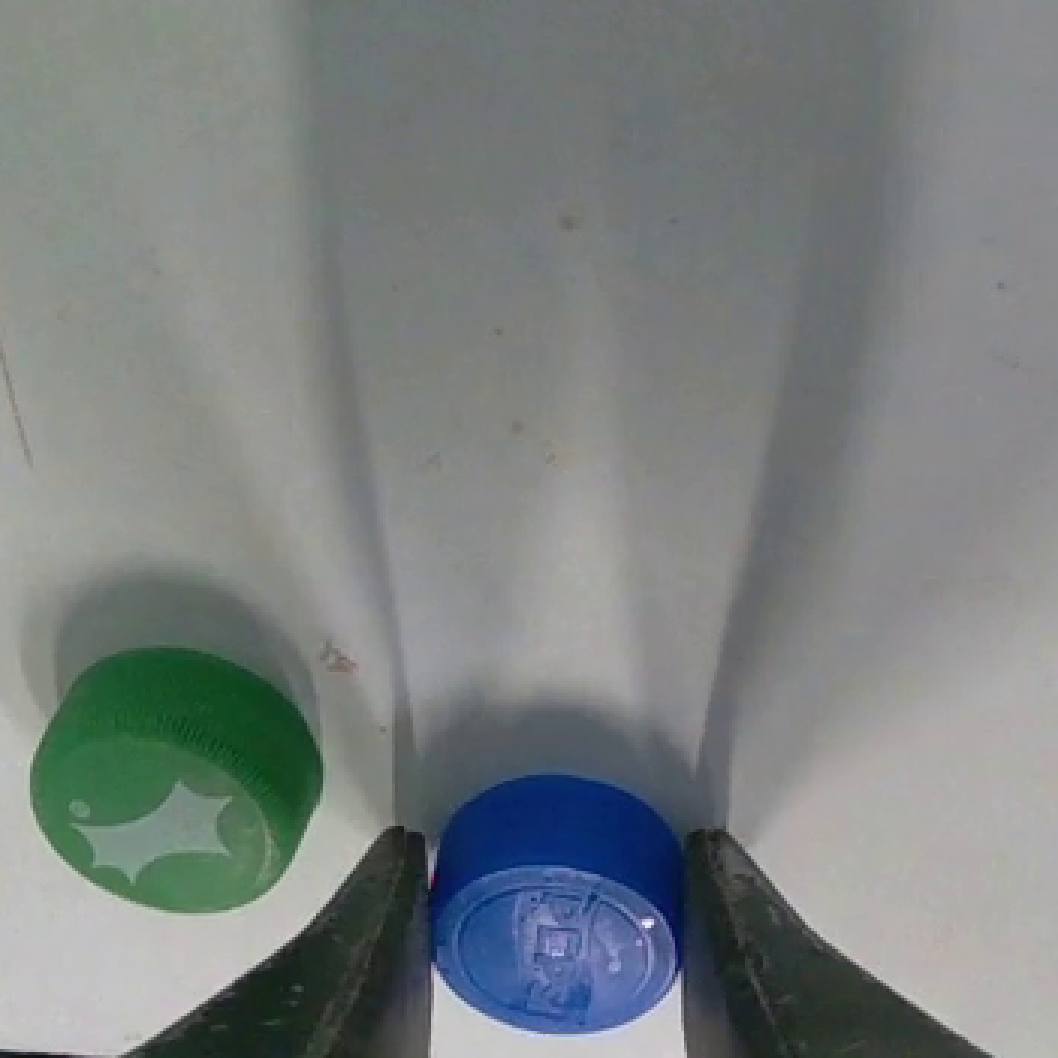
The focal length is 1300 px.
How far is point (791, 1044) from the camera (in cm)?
8.7
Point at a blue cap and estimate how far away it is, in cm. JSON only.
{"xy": [562, 854], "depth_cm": 13.6}
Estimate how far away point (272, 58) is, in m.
0.10
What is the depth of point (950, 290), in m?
0.11
